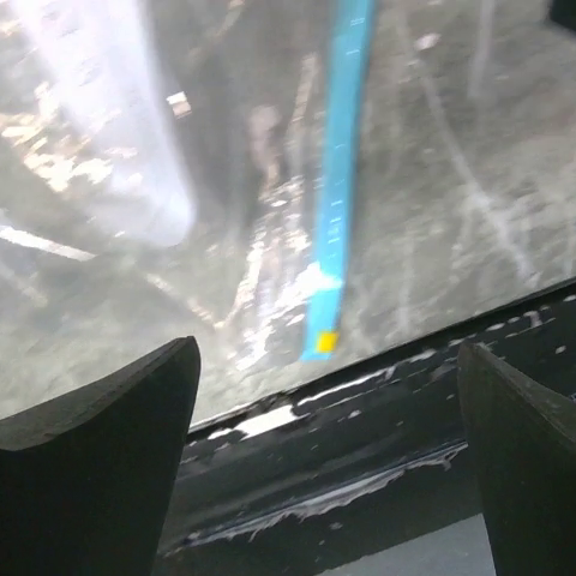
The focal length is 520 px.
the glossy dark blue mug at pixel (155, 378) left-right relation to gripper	glossy dark blue mug not found
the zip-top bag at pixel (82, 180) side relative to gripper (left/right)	left
